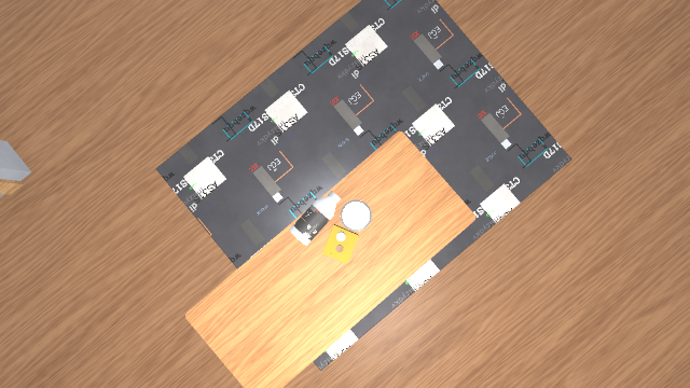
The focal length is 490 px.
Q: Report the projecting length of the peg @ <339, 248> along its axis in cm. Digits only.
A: 1.1
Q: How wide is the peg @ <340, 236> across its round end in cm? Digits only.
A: 2.0
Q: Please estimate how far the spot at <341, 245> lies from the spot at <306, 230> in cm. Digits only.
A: 8.9
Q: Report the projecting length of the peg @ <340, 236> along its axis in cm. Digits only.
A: 5.2
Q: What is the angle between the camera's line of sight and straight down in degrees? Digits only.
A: 3
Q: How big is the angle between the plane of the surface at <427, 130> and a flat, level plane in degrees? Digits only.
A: 0
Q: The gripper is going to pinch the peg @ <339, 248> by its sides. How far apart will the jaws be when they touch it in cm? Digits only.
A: 1.7
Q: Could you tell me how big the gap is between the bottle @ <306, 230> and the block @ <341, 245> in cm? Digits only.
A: 1.4
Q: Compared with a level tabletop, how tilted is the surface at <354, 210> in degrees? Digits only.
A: 0
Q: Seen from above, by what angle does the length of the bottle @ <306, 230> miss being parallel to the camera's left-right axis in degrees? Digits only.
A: 48
